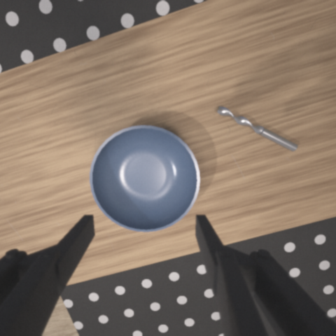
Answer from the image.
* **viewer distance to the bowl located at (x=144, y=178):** 27.3 centimetres
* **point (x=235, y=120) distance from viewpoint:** 25.8 centimetres
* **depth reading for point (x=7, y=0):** 23.1 centimetres
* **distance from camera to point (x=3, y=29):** 23.6 centimetres
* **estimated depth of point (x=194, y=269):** 31.0 centimetres
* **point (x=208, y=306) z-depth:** 32.4 centimetres
